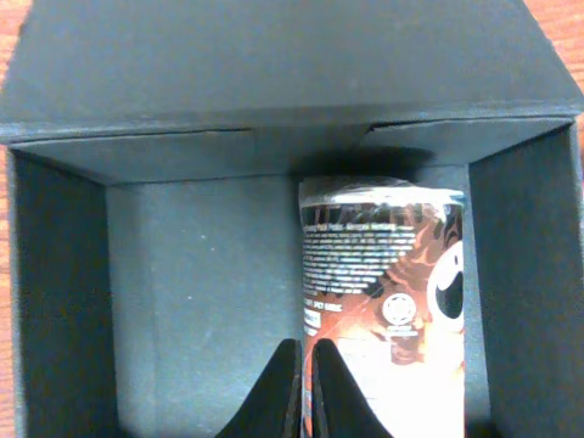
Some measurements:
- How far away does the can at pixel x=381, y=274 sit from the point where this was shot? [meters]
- around 0.142 m
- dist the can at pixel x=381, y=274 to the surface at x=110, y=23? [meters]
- around 0.132 m
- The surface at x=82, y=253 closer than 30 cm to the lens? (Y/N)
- Y
